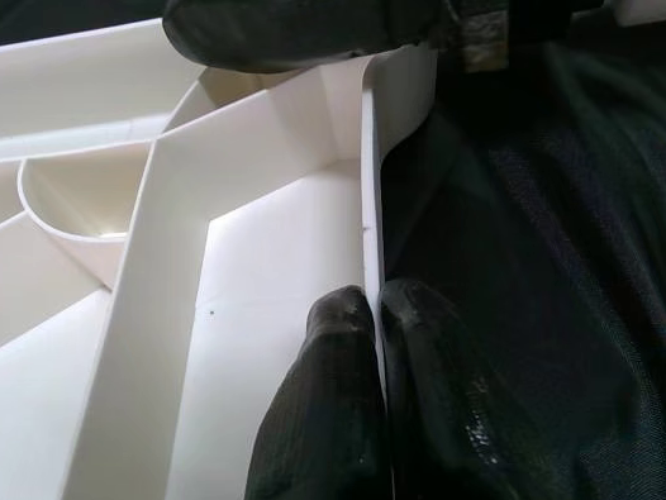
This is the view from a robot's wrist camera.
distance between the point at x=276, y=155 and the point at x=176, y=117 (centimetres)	3.2
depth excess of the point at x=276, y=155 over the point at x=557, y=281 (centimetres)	3.3
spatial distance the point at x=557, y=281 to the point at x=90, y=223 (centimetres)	14.0
